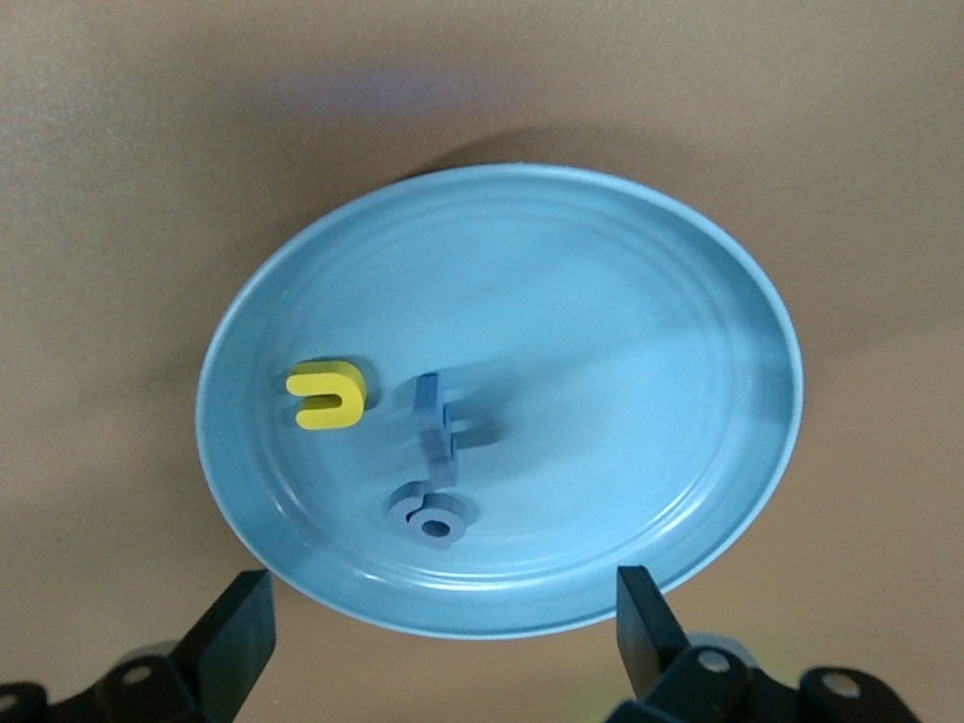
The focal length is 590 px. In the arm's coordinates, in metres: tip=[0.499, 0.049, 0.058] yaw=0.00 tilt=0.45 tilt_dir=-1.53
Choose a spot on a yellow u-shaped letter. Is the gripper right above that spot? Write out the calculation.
Yellow u-shaped letter: at (327, 396)
Going straight down, the gripper lands at: (449, 457)
Error right in the picture ≈ -0.041 m
Error up in the picture ≈ 0.022 m
Picture right, in the arm's axes = (cos(yaw), sin(yaw)) = (cos(0.00), sin(0.00)) = (1.000, 0.000)
Picture up, in the arm's axes = (-sin(yaw), cos(yaw)) = (0.000, 1.000)
Move = error right * picture right + error up * picture up = -0.041 * (1.000, 0.000) + 0.022 * (0.000, 1.000) = (-0.041, 0.022) m
Goal = tip + move = (0.499, 0.049) + (-0.041, 0.022) = (0.458, 0.071) m
Distance to move = sqrt((-0.041)^2 + 0.022^2) = 0.047 m
Lined up (within 0.02 m)? 0.047 >= 0.02, so no
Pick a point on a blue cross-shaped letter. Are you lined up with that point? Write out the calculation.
Blue cross-shaped letter: at (439, 428)
Going straight down, the gripper lands at: (449, 457)
Error right in the picture ≈ -0.003 m
Error up in the picture ≈ 0.014 m
Picture right, in the arm's axes = (cos(yaw), sin(yaw)) = (cos(0.00), sin(0.00)) = (1.000, 0.000)
Picture up, in the arm's axes = (-sin(yaw), cos(yaw)) = (0.000, 1.000)
Move = error right * picture right + error up * picture up = -0.003 * (1.000, 0.000) + 0.014 * (0.000, 1.000) = (-0.003, 0.014) m
Goal = tip + move = (0.499, 0.049) + (-0.003, 0.014) = (0.496, 0.063) m
Distance to move = sqrt((-0.003)^2 + 0.014^2) = 0.014 m
Lined up (within 0.02 m)? 0.014 < 0.02, so yes
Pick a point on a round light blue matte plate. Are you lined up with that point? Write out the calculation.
Round light blue matte plate: at (722, 300)
Going straight down, the gripper lands at: (449, 457)
Error right in the picture ≈ 0.088 m
Error up in the picture ≈ 0.057 m
Picture right, in the arm's axes = (cos(yaw), sin(yaw)) = (cos(0.00), sin(0.00)) = (1.000, 0.000)
Picture up, in the arm's axes = (-sin(yaw), cos(yaw)) = (0.000, 1.000)
Move = error right * picture right + error up * picture up = 0.088 * (1.000, 0.000) + 0.057 * (0.000, 1.000) = (0.088, 0.057) m
Goal = tip + move = (0.499, 0.049) + (0.088, 0.057) = (0.587, 0.106) m
Distance to move = sqrt(0.088^2 + 0.057^2) = 0.105 m
Lined up (within 0.02 m)? 0.105 >= 0.02, so no
